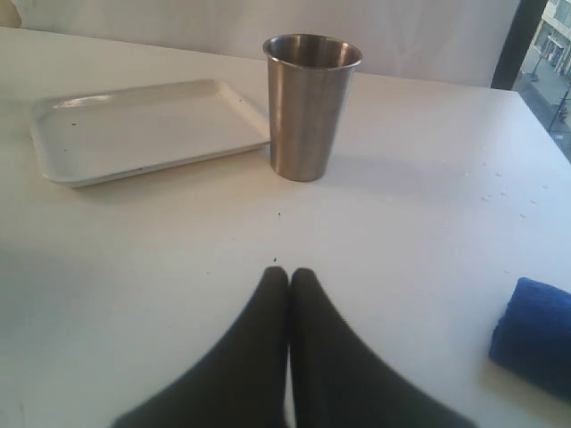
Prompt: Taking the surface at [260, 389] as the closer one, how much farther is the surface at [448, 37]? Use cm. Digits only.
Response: 62.6

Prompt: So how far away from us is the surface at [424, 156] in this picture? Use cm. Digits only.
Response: 52.0

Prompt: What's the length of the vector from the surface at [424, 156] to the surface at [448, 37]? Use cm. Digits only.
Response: 27.7

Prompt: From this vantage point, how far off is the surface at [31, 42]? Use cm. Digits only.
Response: 74.4

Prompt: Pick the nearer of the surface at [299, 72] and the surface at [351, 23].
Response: surface at [299, 72]

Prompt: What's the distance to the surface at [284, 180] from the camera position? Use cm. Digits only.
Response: 45.9

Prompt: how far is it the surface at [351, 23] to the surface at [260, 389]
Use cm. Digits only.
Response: 70.7

